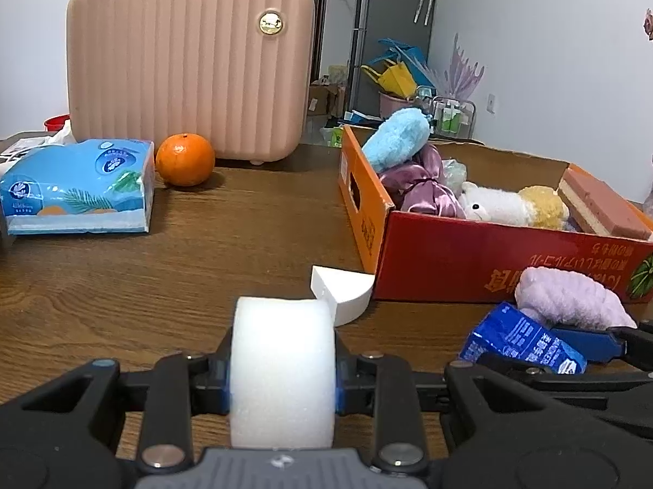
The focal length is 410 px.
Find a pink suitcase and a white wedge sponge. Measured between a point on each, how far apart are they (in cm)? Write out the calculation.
Pink suitcase: pixel (203, 48), depth ~ 42.1 cm
White wedge sponge: pixel (282, 361), depth ~ 10.7 cm
Gap across the image ~ 26.3 cm
Depth gap = 42.1 - 10.7 = 31.4 cm
Straight-line distance = sqrt(gap across the image**2 + depth gap**2) = sqrt(26.3**2 + 31.4**2) = 41.0 cm
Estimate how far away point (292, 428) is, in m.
0.101
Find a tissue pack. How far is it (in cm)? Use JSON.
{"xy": [94, 184], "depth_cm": 31.0}
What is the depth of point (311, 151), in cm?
57.8
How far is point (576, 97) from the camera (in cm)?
105.1
